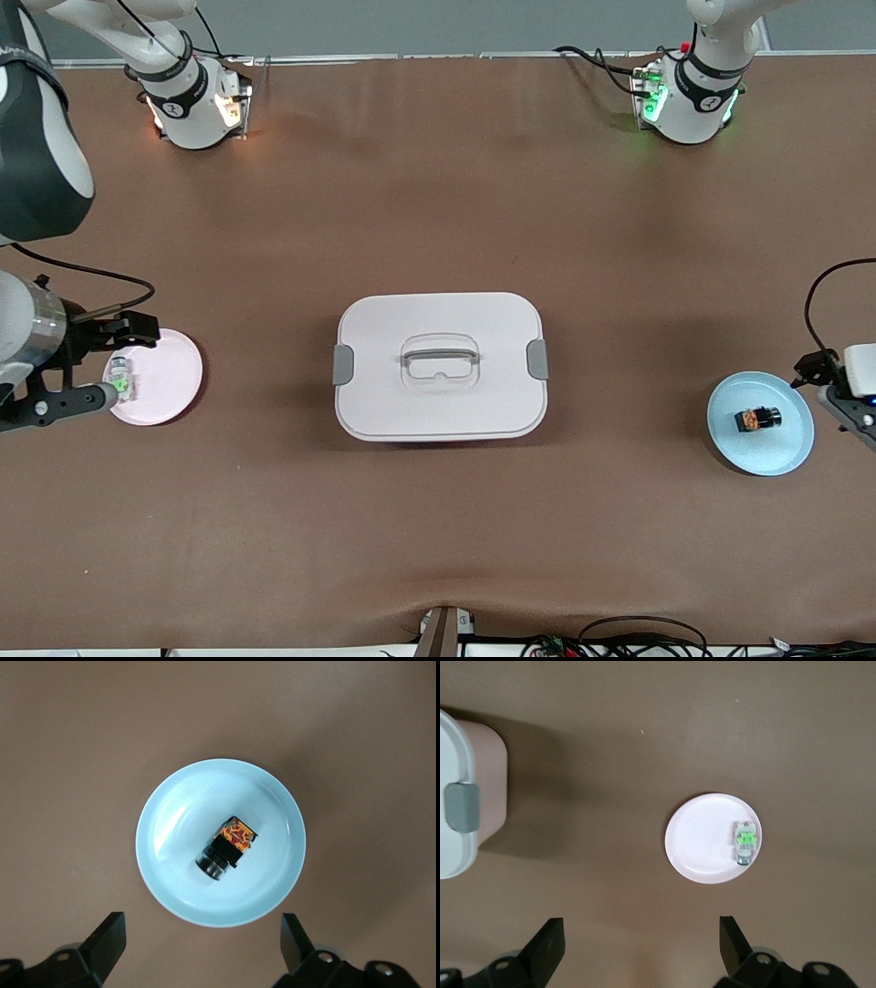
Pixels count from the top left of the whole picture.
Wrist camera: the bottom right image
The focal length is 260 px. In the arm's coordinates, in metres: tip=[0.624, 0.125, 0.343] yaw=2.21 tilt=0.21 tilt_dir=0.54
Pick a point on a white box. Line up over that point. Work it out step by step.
White box: pixel (457, 762)
Where the gripper would land: (655, 798)
Offset right in the image ≈ -0.234 m
Offset up in the image ≈ 0.083 m
Image right, in the arm's axes = (cos(yaw), sin(yaw)) = (cos(2.21), sin(2.21)) = (-0.597, 0.803)
Image up, in the arm's axes = (-sin(yaw), cos(yaw)) = (-0.803, -0.597)
Move = offset right × image right + offset up × image up = -0.234 × (-0.597, 0.803) + 0.083 × (-0.803, -0.597) = (0.073, -0.237) m
Target = tip + move = (0.624, 0.125) + (0.073, -0.237) = (0.697, -0.112) m
Distance to move = √(0.073² + (-0.237)²) = 0.248 m
Already lined up (within 0.02 m)? 0.248 ≥ 0.02, so no
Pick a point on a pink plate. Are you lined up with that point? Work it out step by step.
Pink plate: pixel (702, 845)
Where the gripper would land: (655, 798)
Offset right in the image ≈ 0.091 m
Offset up in the image ≈ -0.097 m
Image right, in the arm's axes = (cos(yaw), sin(yaw)) = (cos(2.21), sin(2.21)) = (-0.597, 0.803)
Image up, in the arm's axes = (-sin(yaw), cos(yaw)) = (-0.803, -0.597)
Move = offset right × image right + offset up × image up = 0.091 × (-0.597, 0.803) + (-0.097) × (-0.803, -0.597) = (0.024, 0.131) m
Target = tip + move = (0.624, 0.125) + (0.024, 0.131) = (0.648, 0.256) m
Distance to move = √(0.024² + 0.131²) = 0.133 m
Lined up (within 0.02 m)? 0.133 ≥ 0.02, so no
